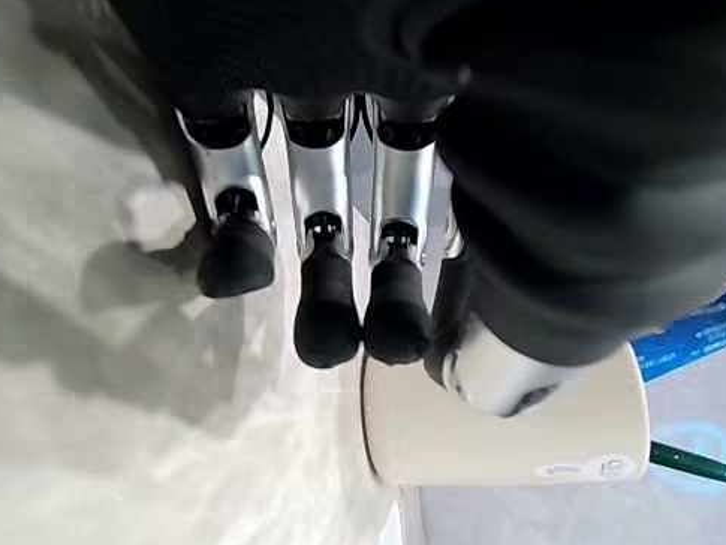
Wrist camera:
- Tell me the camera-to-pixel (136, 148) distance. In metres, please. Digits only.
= 0.099
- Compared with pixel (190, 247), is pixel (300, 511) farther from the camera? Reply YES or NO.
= YES
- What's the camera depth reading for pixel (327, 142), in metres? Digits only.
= 0.127
